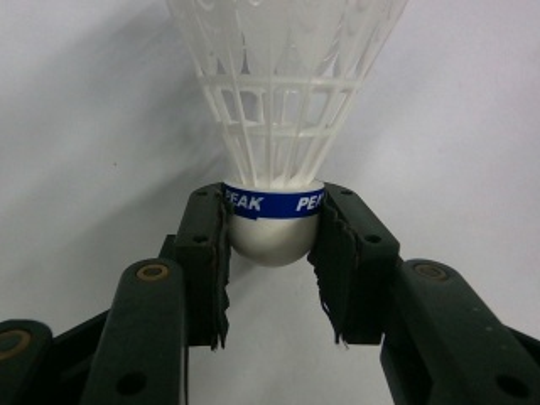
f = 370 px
How much more distant from the viewpoint is the spot at pixel [421, 49] than the spot at pixel [297, 120] in cm? Digits only. Answer: 7.4
How far off is the spot at pixel [49, 118] from the white shuttlecock at pixel [284, 127] in cm? Digits only. Answer: 9.2
Could you check which is nearer to the camera, the white shuttlecock at pixel [284, 127] or the spot at pixel [329, 213]? Answer: white shuttlecock at pixel [284, 127]
Tell me the distance between the spot at pixel [149, 142] and the spot at pixel [421, 49]. Give it in cm. Digits only. Answer: 10.6
Is the spot at pixel [363, 115] further away from the camera than the spot at pixel [49, 118]? Answer: yes
I'd like the distance from the camera to the spot at pixel [503, 286]. Give it in cm. Digits only. Answer: 14.8
what is distance of the spot at pixel [149, 142] to the camera
Give it in cm. Digits only. Answer: 12.3
